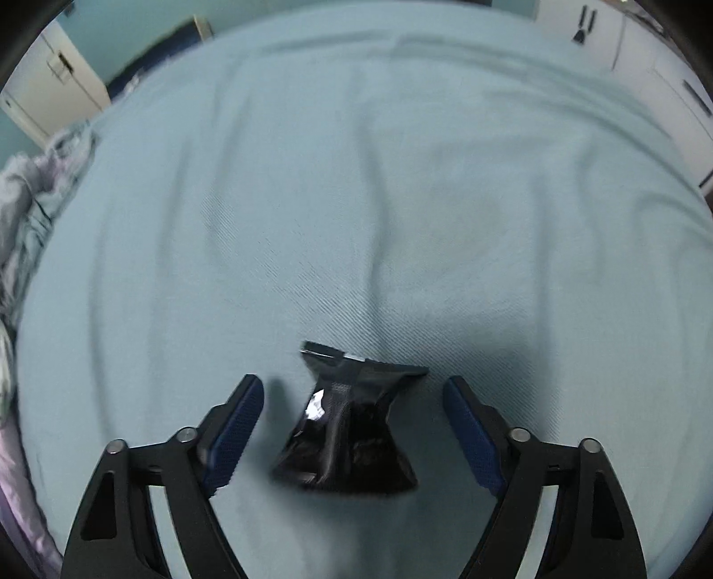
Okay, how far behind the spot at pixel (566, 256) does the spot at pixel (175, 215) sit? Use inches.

1.5 inches

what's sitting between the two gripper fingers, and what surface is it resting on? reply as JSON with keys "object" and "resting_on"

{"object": "shiny black packet", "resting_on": "light blue-green sheet"}

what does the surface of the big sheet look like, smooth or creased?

It's creased, with soft wrinkles running across the fabric.

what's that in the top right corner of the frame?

It's white cabinetry with dark handles.

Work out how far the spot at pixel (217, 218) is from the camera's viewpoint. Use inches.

6.0 inches

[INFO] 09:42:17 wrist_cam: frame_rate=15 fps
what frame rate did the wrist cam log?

15 fps

